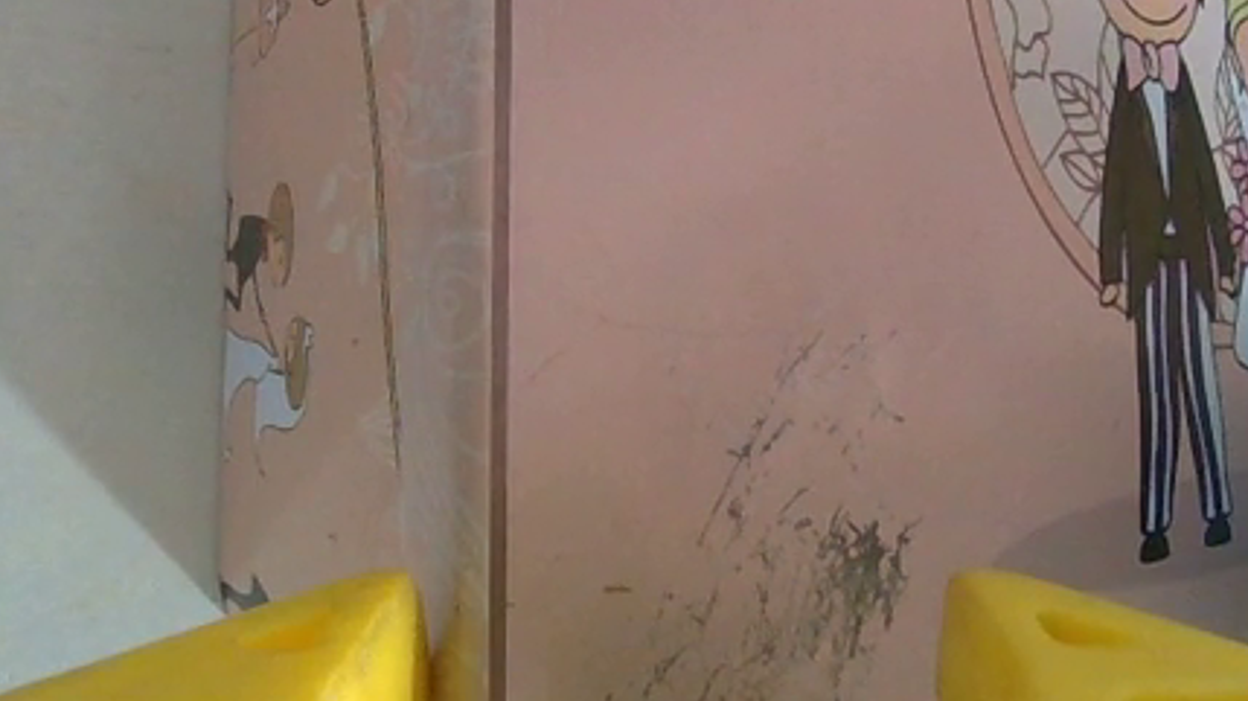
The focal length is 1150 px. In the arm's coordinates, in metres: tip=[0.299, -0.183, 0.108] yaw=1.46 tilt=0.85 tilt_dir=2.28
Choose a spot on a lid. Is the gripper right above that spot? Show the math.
Lid: at (752, 88)
Spot straight below the gripper: (632, 615)
Gap right in the picture ≈ 0.015 m
Gap up in the picture ≈ 0.048 m
Picture right, in the arm's axes = (cos(yaw), sin(yaw)) = (cos(1.46), sin(1.46)) = (0.111, 0.994)
Picture up, in the arm's axes = (-sin(yaw), cos(yaw)) = (-0.994, 0.111)
Move = gap right × picture right + gap up × picture up = 0.015 × (0.111, 0.994) + 0.048 × (-0.994, 0.111) = (-0.046, 0.020) m
New position = tip + move = (0.299, -0.183) + (-0.046, 0.020) = (0.253, -0.163) m
Distance to move = √((-0.046)² + 0.020²) = 0.050 m
Lined up (within 0.02 m)? 0.050 ≥ 0.02, so no
